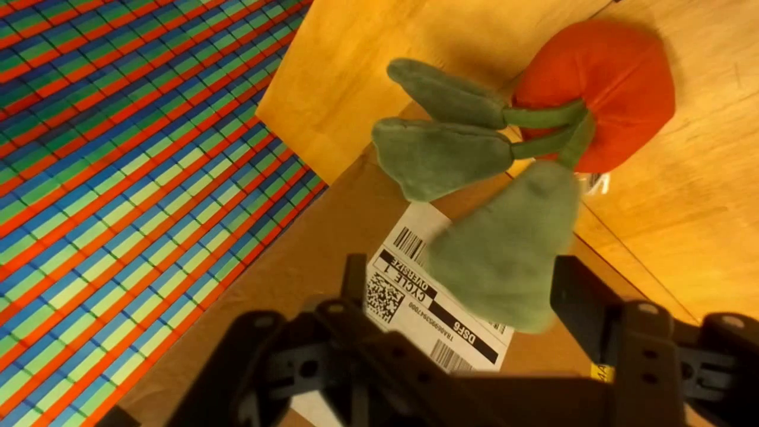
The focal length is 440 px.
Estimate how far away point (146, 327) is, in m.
0.574
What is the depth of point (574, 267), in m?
0.149
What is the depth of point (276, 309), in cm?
22.3
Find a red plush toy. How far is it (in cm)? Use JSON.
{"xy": [611, 89], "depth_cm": 22.3}
